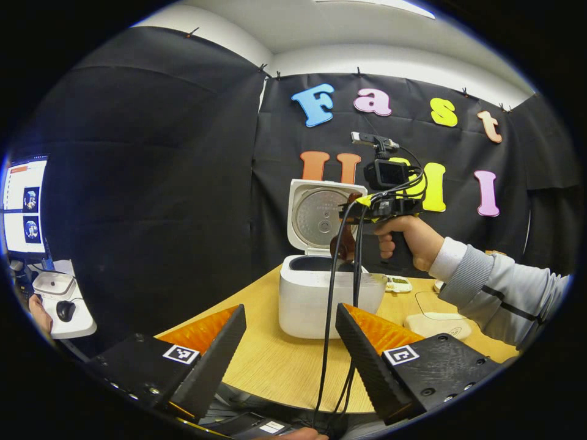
The rice cooker at (305, 298) is less than 20 cm from camera, true? Return JSON.
Answer:
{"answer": false}
The point at (275, 212) is less than 200 cm from camera, true? Return JSON.
Answer:
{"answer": true}
The point at (241, 255) is less than 200 cm from camera, true? Return JSON.
Answer:
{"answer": true}
